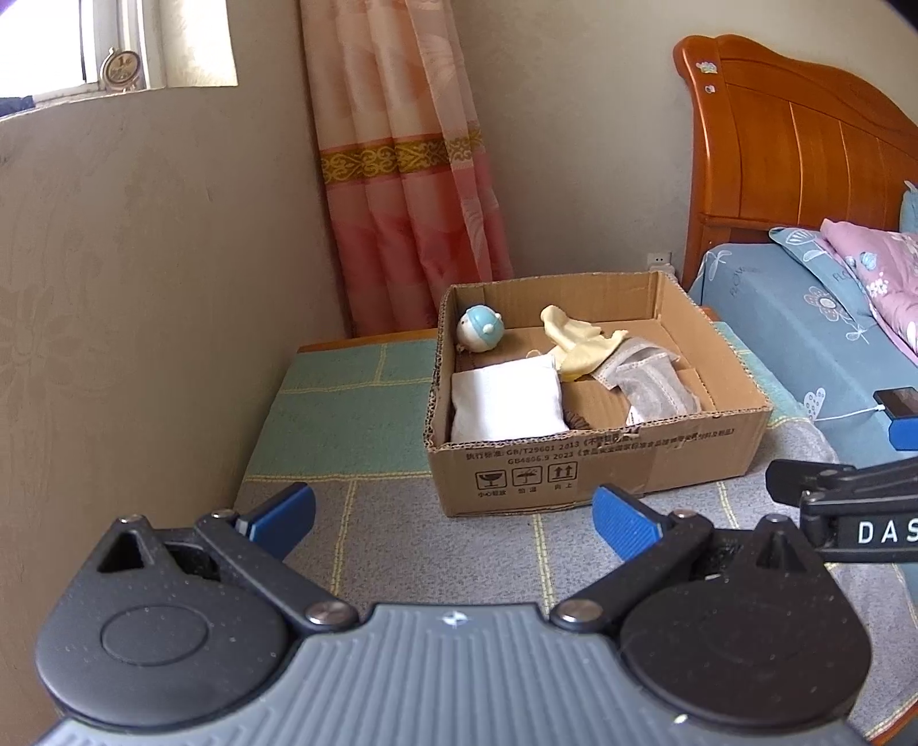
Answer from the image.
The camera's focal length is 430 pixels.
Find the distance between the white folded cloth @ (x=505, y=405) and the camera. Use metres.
0.359 metres
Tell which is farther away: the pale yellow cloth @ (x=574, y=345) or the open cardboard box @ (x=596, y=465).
the pale yellow cloth
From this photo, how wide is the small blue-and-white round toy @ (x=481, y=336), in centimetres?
4.6 centimetres
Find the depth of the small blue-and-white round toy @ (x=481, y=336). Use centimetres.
42.8 centimetres
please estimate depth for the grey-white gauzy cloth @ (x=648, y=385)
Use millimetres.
344 millimetres
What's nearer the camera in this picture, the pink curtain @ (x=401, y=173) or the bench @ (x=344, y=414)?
the bench
